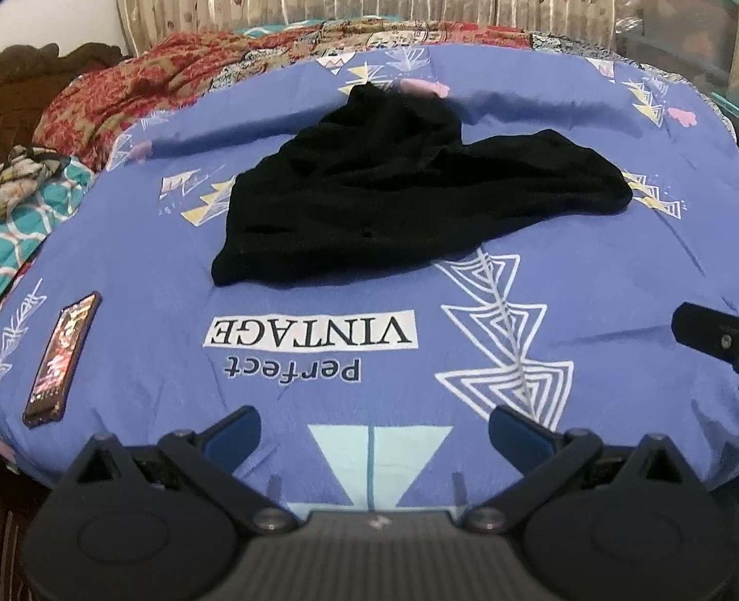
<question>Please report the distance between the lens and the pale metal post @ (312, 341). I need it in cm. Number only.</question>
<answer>can't see any pale metal post</answer>
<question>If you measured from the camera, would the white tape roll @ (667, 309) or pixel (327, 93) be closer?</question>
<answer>can't see any white tape roll</answer>
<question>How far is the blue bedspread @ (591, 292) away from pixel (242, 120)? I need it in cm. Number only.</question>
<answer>61.3</answer>
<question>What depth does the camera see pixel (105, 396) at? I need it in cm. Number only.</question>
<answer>23.1</answer>
